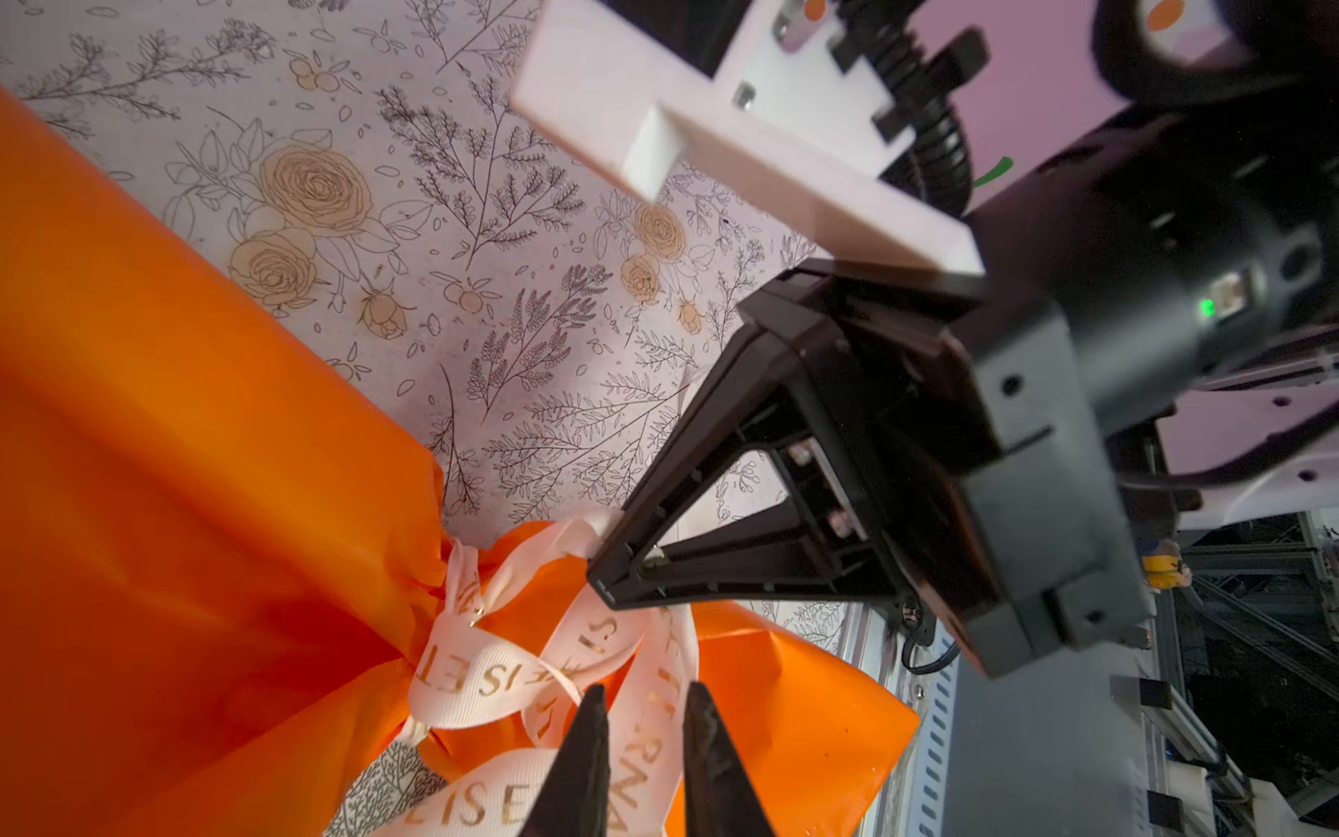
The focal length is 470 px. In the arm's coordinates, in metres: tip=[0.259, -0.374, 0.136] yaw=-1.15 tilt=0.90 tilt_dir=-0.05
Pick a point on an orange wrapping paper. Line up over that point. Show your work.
Orange wrapping paper: pixel (174, 591)
Going straight down, the gripper lands at: (560, 677)
Offset right in the picture: about -0.098 m
Offset up in the picture: about 0.023 m
Picture right, in the arm's axes = (cos(yaw), sin(yaw)) = (cos(-1.15), sin(-1.15)) = (0.408, -0.913)
Picture up, in the arm's axes = (-sin(yaw), cos(yaw)) = (0.913, 0.408)
Move = offset right * picture right + offset up * picture up = -0.098 * (0.408, -0.913) + 0.023 * (0.913, 0.408) = (-0.019, 0.099) m
New position = tip + move = (0.259, -0.374) + (-0.019, 0.099) = (0.240, -0.275) m
Length of the move = sqrt((-0.019)^2 + 0.099^2) = 0.101 m
Lined up before the move (within 0.02 m)? 0.101 >= 0.02, so no
